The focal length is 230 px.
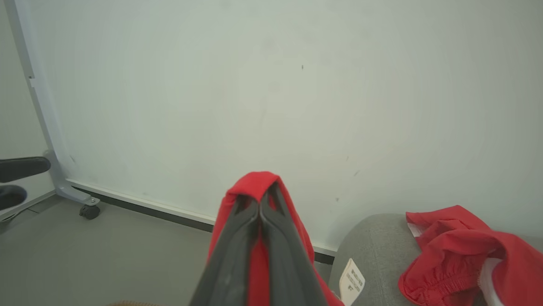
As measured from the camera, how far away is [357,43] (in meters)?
0.50

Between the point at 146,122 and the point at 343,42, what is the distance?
60.8cm

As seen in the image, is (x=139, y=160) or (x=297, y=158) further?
(x=139, y=160)

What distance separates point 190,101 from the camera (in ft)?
2.12

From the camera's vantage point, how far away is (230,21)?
550 millimetres

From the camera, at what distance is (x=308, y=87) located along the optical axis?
1.816ft

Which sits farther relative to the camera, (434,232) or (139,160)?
(139,160)

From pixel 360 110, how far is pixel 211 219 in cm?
58.4

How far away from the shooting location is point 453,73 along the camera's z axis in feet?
1.52

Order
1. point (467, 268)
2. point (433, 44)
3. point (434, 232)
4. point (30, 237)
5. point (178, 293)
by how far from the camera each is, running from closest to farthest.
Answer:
point (467, 268) → point (434, 232) → point (433, 44) → point (178, 293) → point (30, 237)

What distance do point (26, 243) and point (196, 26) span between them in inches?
35.15

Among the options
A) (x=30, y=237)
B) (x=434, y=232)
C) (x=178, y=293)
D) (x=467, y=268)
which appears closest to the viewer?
(x=467, y=268)

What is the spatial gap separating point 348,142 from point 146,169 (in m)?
0.68

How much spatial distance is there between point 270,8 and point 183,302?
764mm

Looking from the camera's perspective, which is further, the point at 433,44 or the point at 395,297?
the point at 433,44

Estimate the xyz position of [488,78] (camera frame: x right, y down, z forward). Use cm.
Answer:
(44.3, -15.4, 45.0)

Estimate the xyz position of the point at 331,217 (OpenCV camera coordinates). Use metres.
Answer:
(0.181, 0.194, 0.650)

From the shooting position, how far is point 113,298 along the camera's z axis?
0.54m

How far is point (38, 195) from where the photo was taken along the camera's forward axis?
0.76 metres

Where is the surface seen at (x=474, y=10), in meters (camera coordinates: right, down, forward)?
(0.384, -0.270, 0.423)

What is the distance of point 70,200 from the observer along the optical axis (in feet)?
2.88

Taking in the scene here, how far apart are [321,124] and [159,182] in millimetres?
595

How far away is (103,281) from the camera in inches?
22.86
